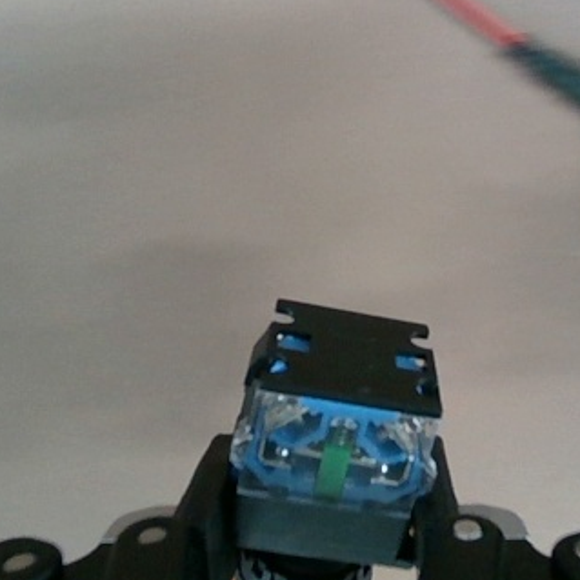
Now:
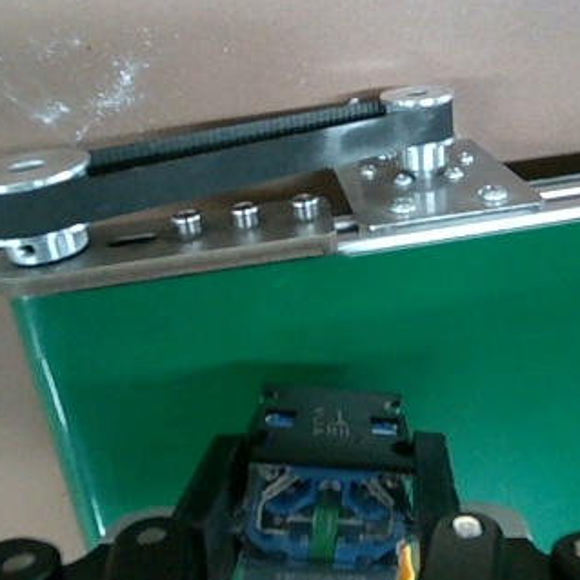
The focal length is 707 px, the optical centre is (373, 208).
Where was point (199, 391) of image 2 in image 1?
out of view
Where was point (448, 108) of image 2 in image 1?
out of view
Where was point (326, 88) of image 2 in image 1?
out of view
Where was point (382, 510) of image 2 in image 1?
moved
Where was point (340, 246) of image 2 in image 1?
out of view
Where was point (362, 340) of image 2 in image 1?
out of view
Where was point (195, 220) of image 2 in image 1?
out of view
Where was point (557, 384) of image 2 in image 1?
out of view
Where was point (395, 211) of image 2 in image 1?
out of view
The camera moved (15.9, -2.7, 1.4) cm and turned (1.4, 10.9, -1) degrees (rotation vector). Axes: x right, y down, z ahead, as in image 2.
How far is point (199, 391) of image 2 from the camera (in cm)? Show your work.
Same point in image 1: out of view, so can't triangulate
Estimated depth ≈ 18.1 cm
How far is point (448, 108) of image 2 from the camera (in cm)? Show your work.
Same point in image 1: out of view, so can't triangulate
Estimated depth ≈ 20.1 cm
